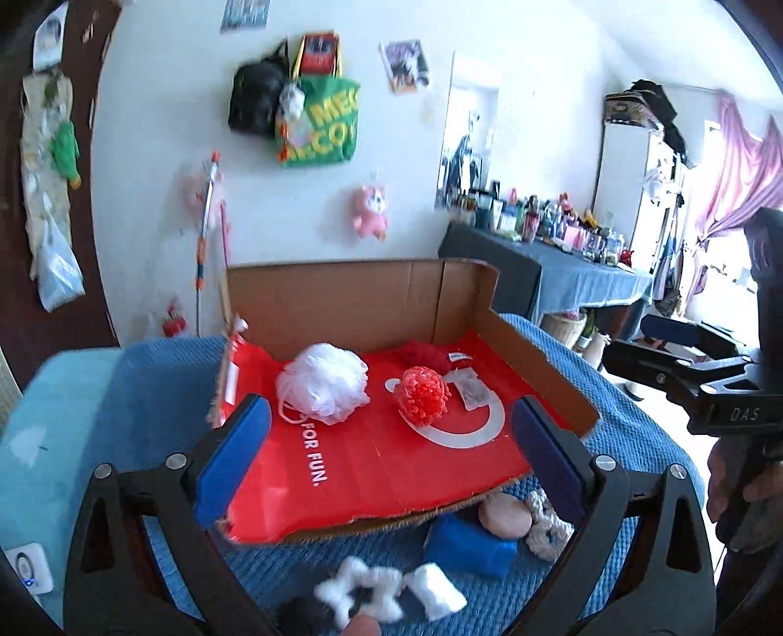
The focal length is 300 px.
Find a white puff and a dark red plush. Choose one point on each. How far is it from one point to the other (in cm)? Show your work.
White puff: at (321, 389), depth ~ 27.8 cm
Dark red plush: at (424, 355), depth ~ 39.1 cm
Gap across the image ~ 11.2 cm
Depth gap = 39.1 - 27.8 = 11.3 cm
Straight-line distance = sqrt(gap across the image**2 + depth gap**2) = sqrt(11.2**2 + 11.3**2) = 15.9 cm
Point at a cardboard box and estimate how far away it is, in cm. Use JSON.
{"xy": [343, 299], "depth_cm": 37.9}
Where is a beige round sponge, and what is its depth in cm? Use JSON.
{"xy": [504, 514], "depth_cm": 20.2}
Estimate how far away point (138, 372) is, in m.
0.30
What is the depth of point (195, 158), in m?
0.96
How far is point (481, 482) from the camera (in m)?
0.24
